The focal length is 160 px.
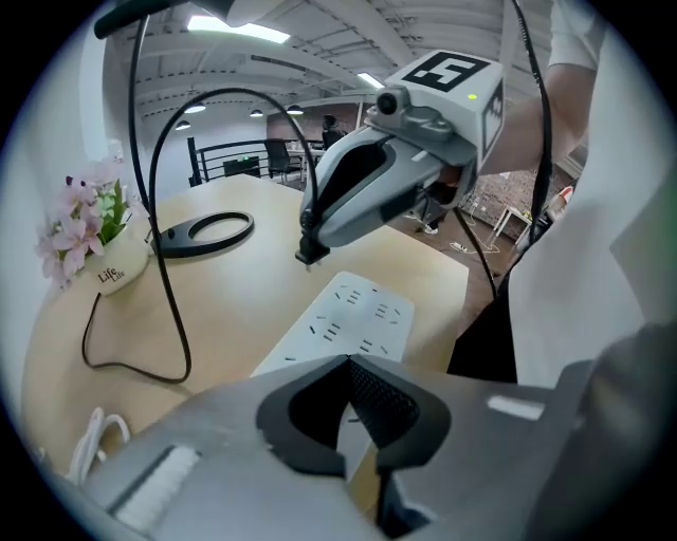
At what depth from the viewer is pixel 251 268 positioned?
20.6 cm

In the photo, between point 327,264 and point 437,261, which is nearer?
point 327,264

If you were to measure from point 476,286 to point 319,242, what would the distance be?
1970 millimetres

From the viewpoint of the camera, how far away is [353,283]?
0.564 ft

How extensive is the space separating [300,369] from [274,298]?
0.12 m

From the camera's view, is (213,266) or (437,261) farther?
(437,261)

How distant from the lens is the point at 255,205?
1.218 feet

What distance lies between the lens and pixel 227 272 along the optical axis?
196 mm

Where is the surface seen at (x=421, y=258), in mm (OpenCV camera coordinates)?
(148, -26, 276)

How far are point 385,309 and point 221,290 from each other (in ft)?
0.64

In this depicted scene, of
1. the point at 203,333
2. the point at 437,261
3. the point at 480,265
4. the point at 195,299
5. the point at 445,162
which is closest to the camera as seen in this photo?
the point at 445,162

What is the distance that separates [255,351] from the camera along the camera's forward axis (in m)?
0.13

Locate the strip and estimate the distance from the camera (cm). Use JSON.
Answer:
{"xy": [354, 322], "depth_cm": 13.6}

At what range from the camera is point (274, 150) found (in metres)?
2.18

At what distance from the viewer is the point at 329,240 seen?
4.30 inches

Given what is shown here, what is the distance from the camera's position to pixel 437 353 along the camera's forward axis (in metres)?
0.15

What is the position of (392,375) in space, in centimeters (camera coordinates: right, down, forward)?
(2.6, 5.2, 7.0)

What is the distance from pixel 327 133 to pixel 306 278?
2.20 m
